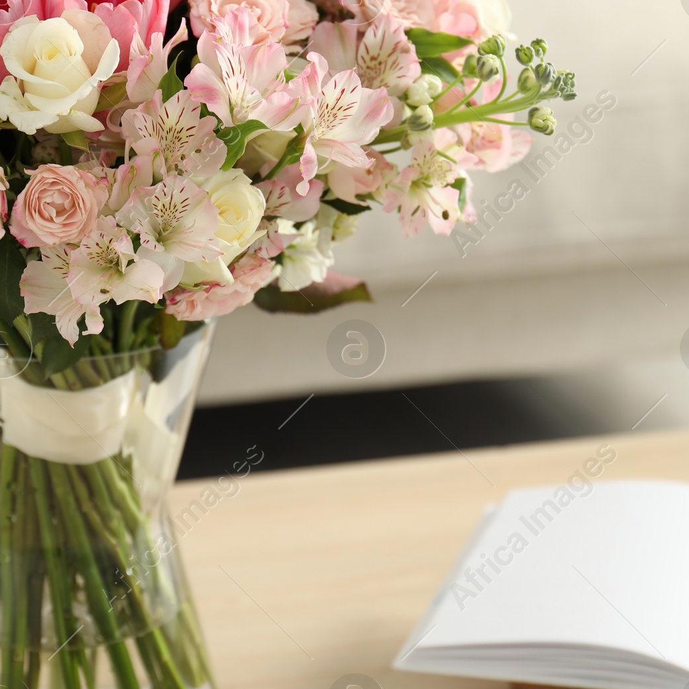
### Give me the direct distance from pixel (126, 142) to the green leaf at (308, 298). Use mm. Number only.
174

### Give me the direct distance from the clear glass vase at (39, 597) to pixel (116, 515). Use mm. Number only.
46

### Give me the direct distance from pixel (641, 497) to pixel (391, 116). Use mm. Number only.
321

### The clear glass vase at (39, 597) is how far from the camera? Use mm. Number only.
900

### I wonder if the green leaf at (308, 298) is further away from the camera than pixel (126, 142). Answer yes or no.
yes

